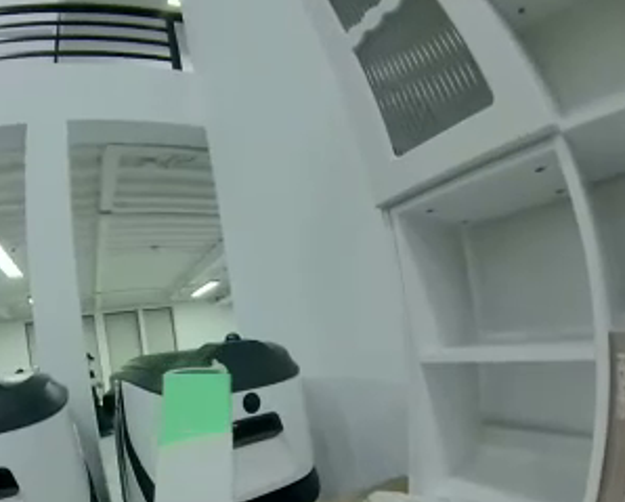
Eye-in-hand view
[INFO] the point at (206, 482) → the point at (53, 303) length (cm): 150.2
[INFO] the point at (53, 303) camera depth (cm): 109.4
[INFO] measured distance the point at (175, 185) to the point at (426, 143) (cm): 277.2
[INFO] the point at (426, 143)/the point at (139, 177) closer to camera: point at (426, 143)
[INFO] greater camera distance (the point at (177, 284), the point at (338, 101)): point at (177, 284)
[INFO] nearer to lens (the point at (175, 185) / the point at (206, 482)): point at (206, 482)
[INFO] the point at (177, 284) to the point at (338, 101) straight line (cm): 360.7
